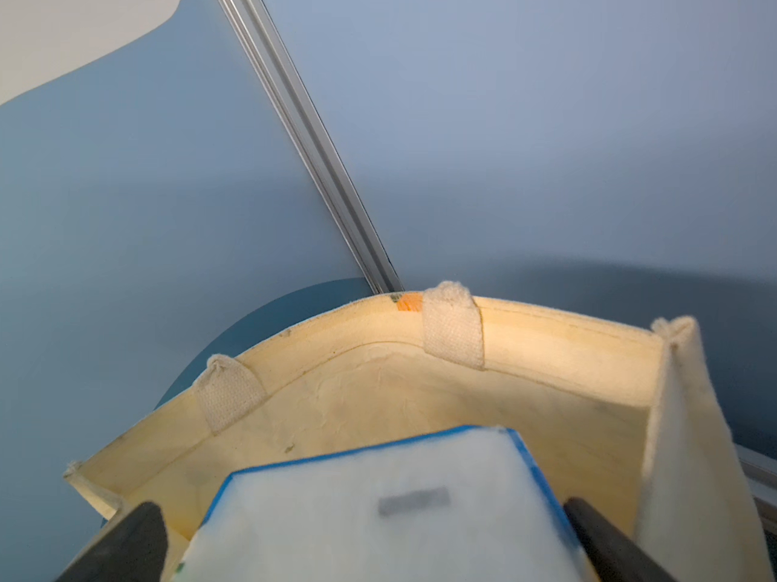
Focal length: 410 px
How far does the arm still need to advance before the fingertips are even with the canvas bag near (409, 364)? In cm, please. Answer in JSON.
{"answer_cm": 13}
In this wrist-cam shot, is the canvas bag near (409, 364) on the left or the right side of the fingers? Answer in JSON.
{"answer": "right"}
